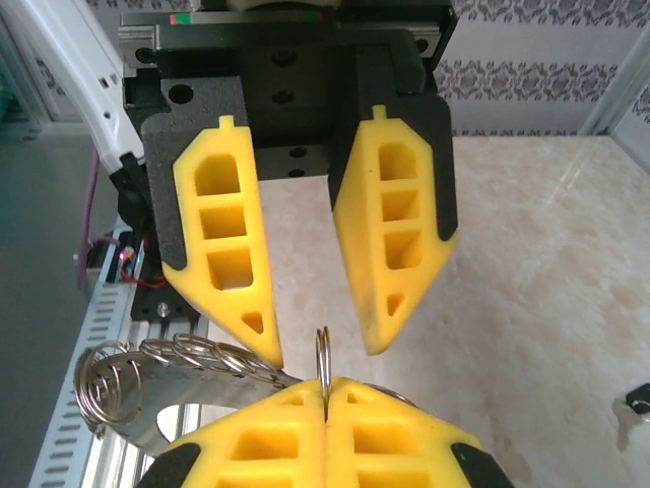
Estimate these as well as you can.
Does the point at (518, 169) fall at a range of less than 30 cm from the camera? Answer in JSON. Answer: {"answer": false}
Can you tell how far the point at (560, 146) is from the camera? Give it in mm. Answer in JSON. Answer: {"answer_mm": 708}
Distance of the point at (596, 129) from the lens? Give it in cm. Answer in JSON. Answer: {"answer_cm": 79.0}
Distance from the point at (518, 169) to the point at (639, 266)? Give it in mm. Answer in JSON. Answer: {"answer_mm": 223}
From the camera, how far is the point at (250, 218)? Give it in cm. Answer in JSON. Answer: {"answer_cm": 10.1}
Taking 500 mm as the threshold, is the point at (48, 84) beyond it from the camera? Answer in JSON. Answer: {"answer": true}
